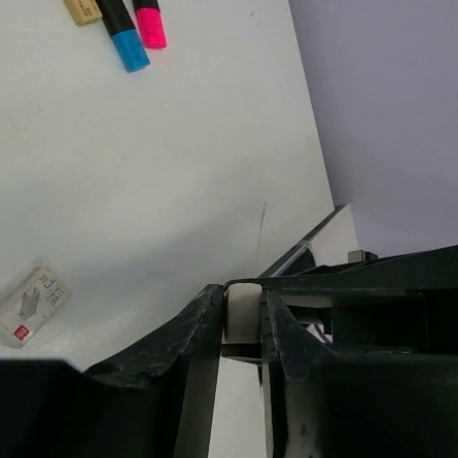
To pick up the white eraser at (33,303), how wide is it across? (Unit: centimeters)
3.3 cm
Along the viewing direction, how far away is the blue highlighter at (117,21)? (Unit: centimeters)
35.9 cm
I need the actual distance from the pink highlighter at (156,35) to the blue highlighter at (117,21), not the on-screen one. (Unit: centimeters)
4.7 cm
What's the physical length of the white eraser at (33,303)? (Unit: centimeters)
5.4 cm
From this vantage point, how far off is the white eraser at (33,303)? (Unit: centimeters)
28.9 cm
